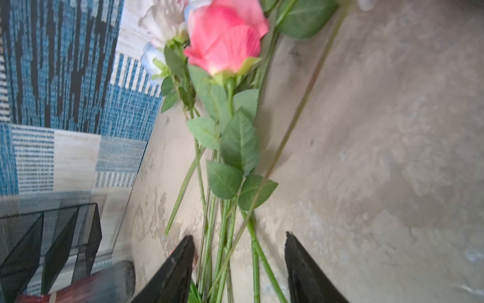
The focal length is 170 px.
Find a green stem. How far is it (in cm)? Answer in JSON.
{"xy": [189, 175], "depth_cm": 30.0}
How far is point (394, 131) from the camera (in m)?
0.111
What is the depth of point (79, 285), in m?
0.416
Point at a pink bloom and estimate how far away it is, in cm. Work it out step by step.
Pixel: (227, 25)
Opposite edges: (190, 37), (261, 37)
Apparent size = 261 - 190 = 71 px
Actual size: about 6.0 cm
Depth = focal length * actual size / apparent size = 170 * 6.0 / 71 = 14.4 cm
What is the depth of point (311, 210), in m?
0.145
